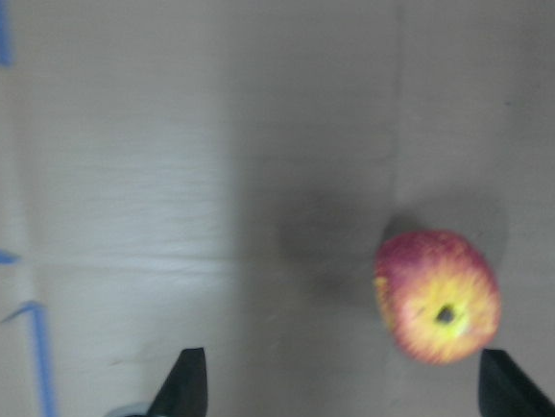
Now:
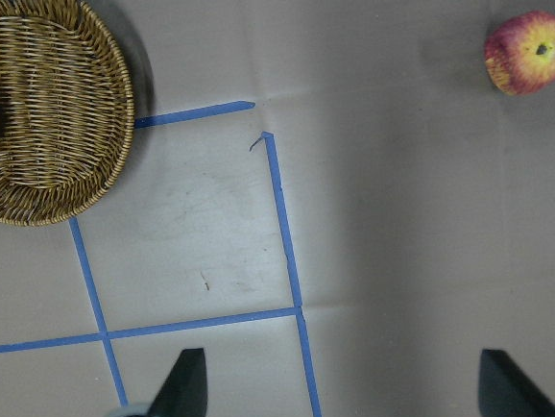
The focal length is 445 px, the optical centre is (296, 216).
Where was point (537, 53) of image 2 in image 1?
[437, 318]
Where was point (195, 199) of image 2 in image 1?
out of view
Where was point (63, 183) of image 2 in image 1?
out of view
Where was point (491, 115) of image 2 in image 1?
[375, 349]
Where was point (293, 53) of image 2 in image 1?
[82, 199]
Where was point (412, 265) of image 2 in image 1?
out of view
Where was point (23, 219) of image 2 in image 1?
out of view
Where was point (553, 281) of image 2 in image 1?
out of view
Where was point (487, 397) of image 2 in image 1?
on the gripper
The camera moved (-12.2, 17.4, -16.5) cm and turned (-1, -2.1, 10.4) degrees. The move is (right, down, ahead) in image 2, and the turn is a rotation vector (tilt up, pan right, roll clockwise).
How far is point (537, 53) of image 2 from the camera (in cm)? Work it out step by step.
Match in image 1: (437, 318)
Lens distortion: small
Without the rotation = (437, 318) rotated by (1, 2.1, -10.4) degrees = (470, 282)
Disparity in y = 282 - 53 = 229 px
Pixels from centre = 282 - 216 = 66 px
Depth = (focal length * move down - pixels from centre * move ahead) / disparity = (445 * 17.4 - 66 * (-16.5)) / 229 = (7743 - (-1089)) / 229 = 8832 / 229 = 38.6 cm
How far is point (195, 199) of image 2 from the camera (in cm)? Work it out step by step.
Match in image 1: out of view, so can't triangulate
Depth: about 49.1 cm
